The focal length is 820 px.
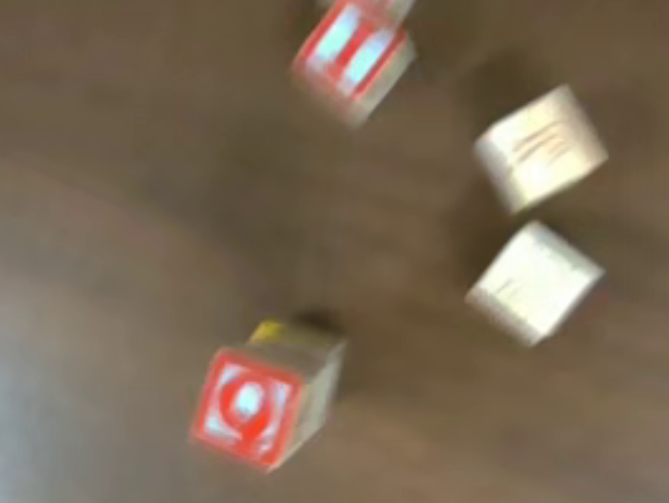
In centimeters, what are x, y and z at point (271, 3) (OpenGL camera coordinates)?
(-2.7, 10.5, -34.8)

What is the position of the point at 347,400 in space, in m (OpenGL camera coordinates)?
(0.005, -0.061, -0.333)

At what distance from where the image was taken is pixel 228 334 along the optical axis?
34.4cm

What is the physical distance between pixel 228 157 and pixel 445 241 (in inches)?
3.85

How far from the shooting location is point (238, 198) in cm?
34.6

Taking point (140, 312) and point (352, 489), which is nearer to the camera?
point (352, 489)

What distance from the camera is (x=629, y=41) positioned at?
0.319 metres

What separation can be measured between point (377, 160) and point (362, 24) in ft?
0.186

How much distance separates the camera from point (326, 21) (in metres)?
0.306

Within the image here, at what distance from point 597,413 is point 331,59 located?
16.6 cm

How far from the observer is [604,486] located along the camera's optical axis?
1.027 ft

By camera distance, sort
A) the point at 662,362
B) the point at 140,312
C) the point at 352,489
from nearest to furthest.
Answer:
the point at 662,362 < the point at 352,489 < the point at 140,312

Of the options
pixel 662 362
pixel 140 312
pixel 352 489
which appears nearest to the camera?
pixel 662 362

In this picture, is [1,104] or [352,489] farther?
[1,104]

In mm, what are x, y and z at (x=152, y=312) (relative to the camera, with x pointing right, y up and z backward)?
(-79, -26, -352)

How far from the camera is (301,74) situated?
343 mm

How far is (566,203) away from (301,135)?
109mm

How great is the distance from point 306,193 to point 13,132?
0.142m

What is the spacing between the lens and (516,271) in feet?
0.964

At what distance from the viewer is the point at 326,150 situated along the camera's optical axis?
34.0 cm

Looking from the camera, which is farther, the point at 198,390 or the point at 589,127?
the point at 198,390

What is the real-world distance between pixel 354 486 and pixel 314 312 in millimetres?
72

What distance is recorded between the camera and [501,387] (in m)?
0.322
